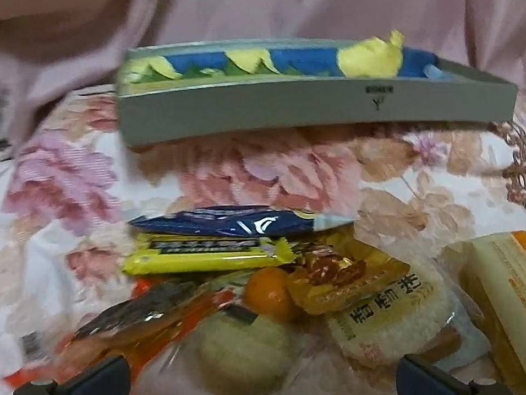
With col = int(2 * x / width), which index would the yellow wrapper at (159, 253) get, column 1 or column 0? Column 0
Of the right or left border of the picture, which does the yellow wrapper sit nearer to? Left
